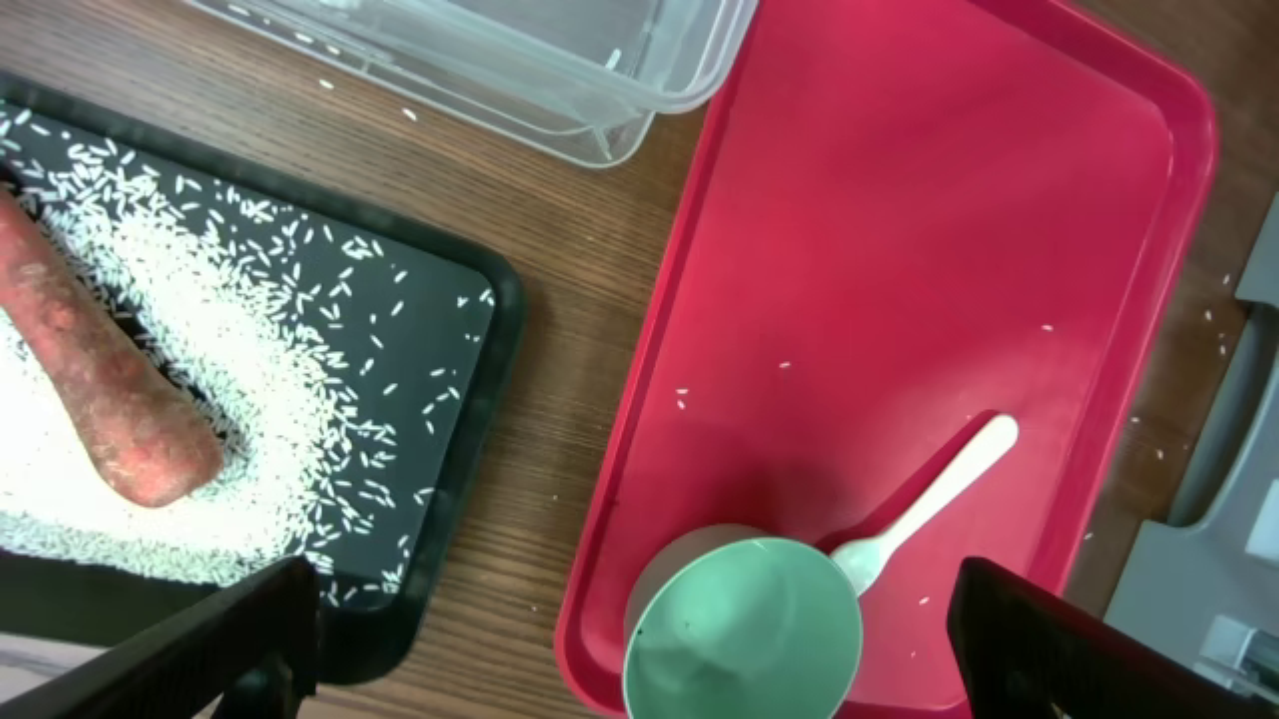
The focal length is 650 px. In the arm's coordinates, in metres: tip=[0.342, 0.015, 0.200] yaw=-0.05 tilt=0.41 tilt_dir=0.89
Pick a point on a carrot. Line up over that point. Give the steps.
Carrot: pixel (152, 448)
Spot straight below the gripper: (523, 375)
Gap right in the picture ≈ -0.135 m
Gap up in the picture ≈ -0.017 m
Picture right, in the arm's axes = (cos(yaw), sin(yaw)) = (cos(-0.05), sin(-0.05)) = (0.999, -0.050)
Picture up, in the arm's axes = (-sin(yaw), cos(yaw)) = (0.050, 0.999)
Move = gap right · picture right + gap up · picture up = -0.135 · (0.999, -0.050) + (-0.017) · (0.050, 0.999) = (-0.136, -0.010) m
Goal = tip + move = (0.342, 0.015) + (-0.136, -0.010) = (0.206, 0.005) m
Length of the move = √((-0.136)² + (-0.010)²) = 0.136 m
Lined up before the move (within 0.02 m)? 0.136 ≥ 0.02, so no
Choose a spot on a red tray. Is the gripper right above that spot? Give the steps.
Red tray: pixel (952, 178)
Spot straight below the gripper: (523, 375)
Gap right in the picture ≈ 0.223 m
Gap up in the picture ≈ 0.099 m
Picture right, in the arm's axes = (cos(yaw), sin(yaw)) = (cos(-0.05), sin(-0.05)) = (0.999, -0.050)
Picture up, in the arm's axes = (-sin(yaw), cos(yaw)) = (0.050, 0.999)
Move = gap right · picture right + gap up · picture up = 0.223 · (0.999, -0.050) + 0.099 · (0.050, 0.999) = (0.228, 0.088) m
Goal = tip + move = (0.342, 0.015) + (0.228, 0.088) = (0.570, 0.103) m
Length of the move = √(0.228² + 0.088²) = 0.244 m
Lined up (within 0.02 m)? 0.244 ≥ 0.02, so no
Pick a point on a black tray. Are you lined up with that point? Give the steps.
Black tray: pixel (68, 602)
Spot straight below the gripper: (523, 375)
Gap right in the picture ≈ -0.177 m
Gap up in the picture ≈ -0.082 m
Picture right, in the arm's axes = (cos(yaw), sin(yaw)) = (cos(-0.05), sin(-0.05)) = (0.999, -0.050)
Picture up, in the arm's axes = (-sin(yaw), cos(yaw)) = (0.050, 0.999)
Move = gap right · picture right + gap up · picture up = -0.177 · (0.999, -0.050) + (-0.082) · (0.050, 0.999) = (-0.181, -0.073) m
Goal = tip + move = (0.342, 0.015) + (-0.181, -0.073) = (0.161, -0.058) m
Length of the move = √((-0.181)² + (-0.073)²) = 0.195 m
Lined up (within 0.02 m)? 0.195 ≥ 0.02, so no
